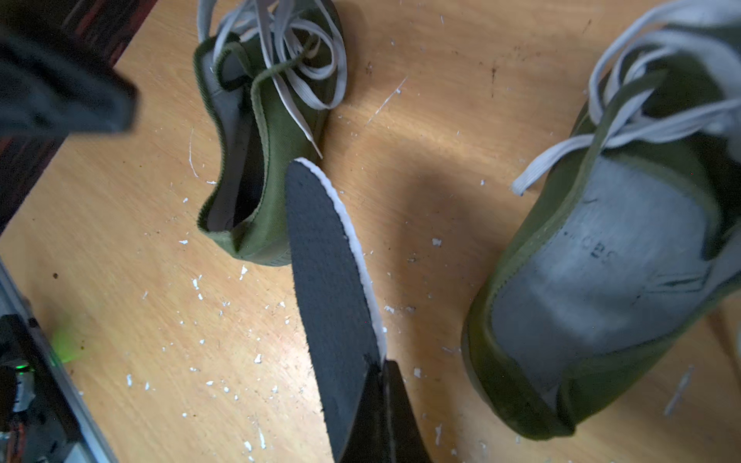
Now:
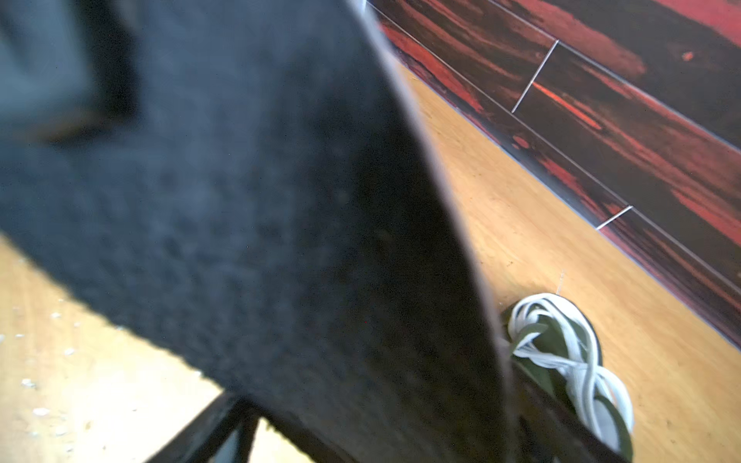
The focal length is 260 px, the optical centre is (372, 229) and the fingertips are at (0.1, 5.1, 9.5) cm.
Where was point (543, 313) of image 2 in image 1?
[655, 56]
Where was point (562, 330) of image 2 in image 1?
[701, 60]
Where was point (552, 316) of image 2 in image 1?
[675, 51]
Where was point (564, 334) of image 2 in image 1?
[706, 65]
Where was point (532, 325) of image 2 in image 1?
[632, 84]
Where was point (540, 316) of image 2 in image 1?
[649, 64]
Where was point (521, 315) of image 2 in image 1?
[610, 83]
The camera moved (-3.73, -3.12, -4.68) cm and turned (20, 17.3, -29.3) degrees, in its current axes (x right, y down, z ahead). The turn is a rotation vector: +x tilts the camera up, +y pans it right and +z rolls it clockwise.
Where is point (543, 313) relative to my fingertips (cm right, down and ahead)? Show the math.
Same point in image 1: (655, 56)
Lens distortion: small, but non-square pixels can throw off triangulation
Estimated depth ≈ 23.1 cm
Right of the camera ≈ 15.2 cm
Down from the camera ≈ 7.0 cm
Offset = (right, down, depth) - fingertips = (15.2, 7.0, 23.1) - (0.1, 5.1, 9.5) = (15.1, 1.9, 13.6) cm
Between the fingers? no
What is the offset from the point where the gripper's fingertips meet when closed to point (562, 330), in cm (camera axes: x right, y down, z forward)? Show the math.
Same point in image 1: (701, 60)
Lens distortion: small, but non-square pixels can throw off triangulation
Estimated depth ≈ 22.0 cm
Right of the camera ≈ 16.1 cm
Down from the camera ≈ 8.0 cm
Offset = (right, down, depth) - fingertips = (16.1, 8.0, 22.0) - (0.1, 5.1, 9.5) = (16.0, 2.9, 12.5) cm
Between the fingers? no
